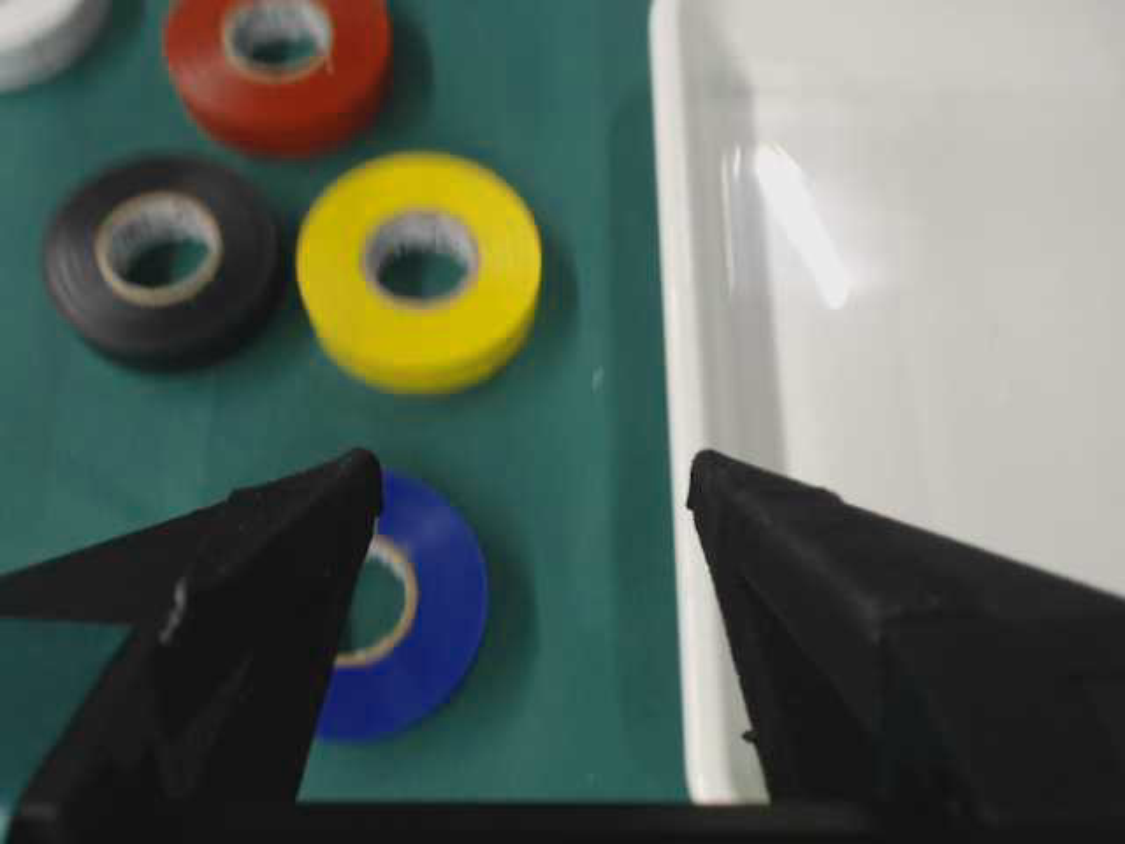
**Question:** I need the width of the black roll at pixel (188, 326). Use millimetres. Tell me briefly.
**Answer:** Probably around 68 mm.

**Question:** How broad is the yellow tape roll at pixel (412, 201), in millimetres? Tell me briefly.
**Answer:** Approximately 73 mm.

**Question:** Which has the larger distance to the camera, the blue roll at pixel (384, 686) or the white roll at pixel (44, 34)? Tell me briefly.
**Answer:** The white roll is the more distant one.

